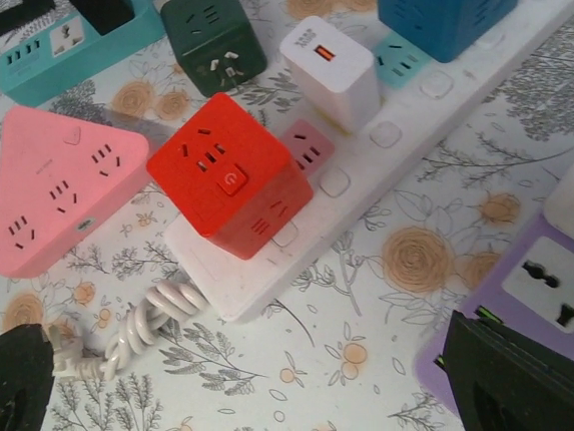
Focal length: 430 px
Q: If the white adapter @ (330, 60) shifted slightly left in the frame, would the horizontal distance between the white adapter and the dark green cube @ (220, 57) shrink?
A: yes
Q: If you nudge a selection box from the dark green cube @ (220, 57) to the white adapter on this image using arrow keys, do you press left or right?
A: right
